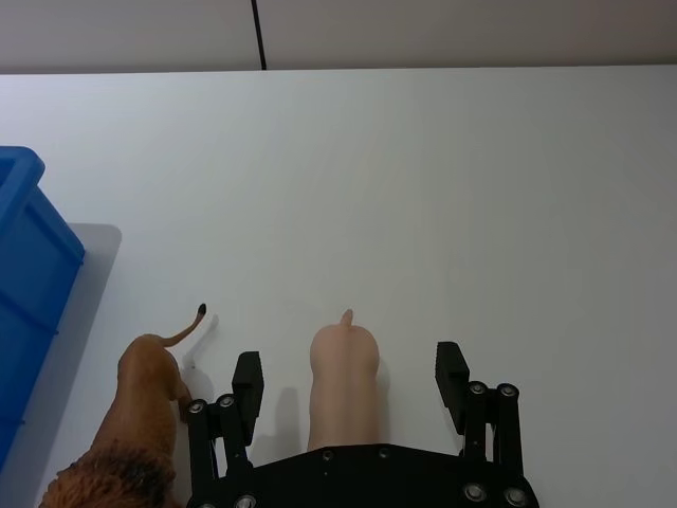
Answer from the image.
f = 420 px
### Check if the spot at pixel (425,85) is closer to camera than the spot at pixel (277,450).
no

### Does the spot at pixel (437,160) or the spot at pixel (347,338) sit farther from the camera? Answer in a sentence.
Comparing the spot at pixel (437,160) with the spot at pixel (347,338), the object at greater depth is the spot at pixel (437,160).

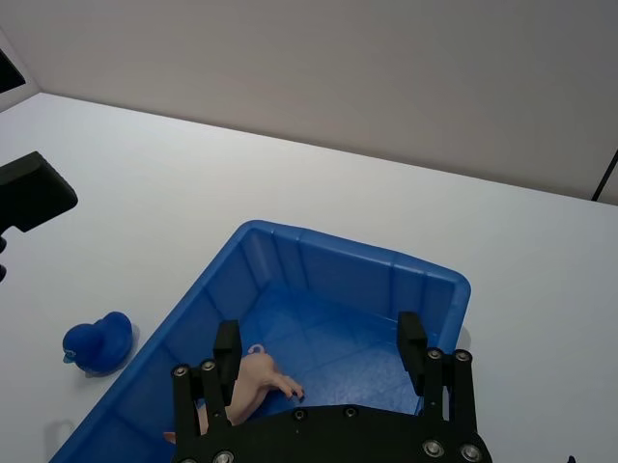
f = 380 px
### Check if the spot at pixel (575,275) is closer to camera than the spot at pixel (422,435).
no

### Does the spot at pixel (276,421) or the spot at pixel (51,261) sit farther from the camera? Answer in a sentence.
Comparing the spot at pixel (276,421) with the spot at pixel (51,261), the object at greater depth is the spot at pixel (51,261).

